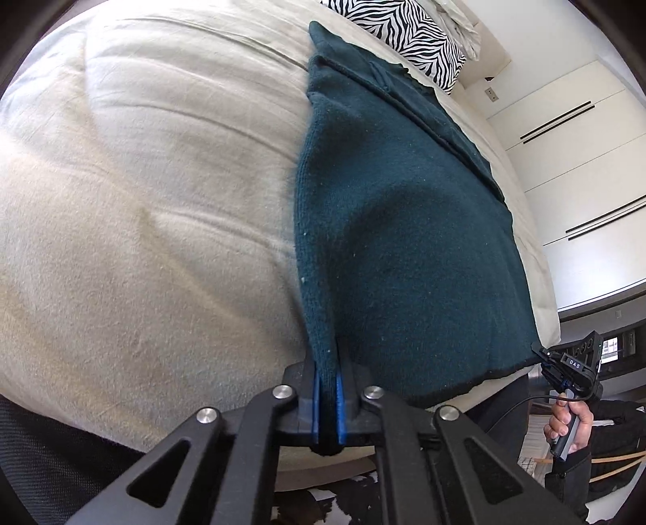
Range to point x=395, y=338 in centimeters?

13.5 cm.

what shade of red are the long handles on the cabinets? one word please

black

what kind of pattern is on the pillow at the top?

it has a black and white zebra-style stripe pattern.

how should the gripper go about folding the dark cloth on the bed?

pinch it by an edge or corner, lift it gently and lay it over itself, smoothing out any wrinkles.

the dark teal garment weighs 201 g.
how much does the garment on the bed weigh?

201 g

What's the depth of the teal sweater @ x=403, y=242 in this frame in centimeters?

16.1 cm.

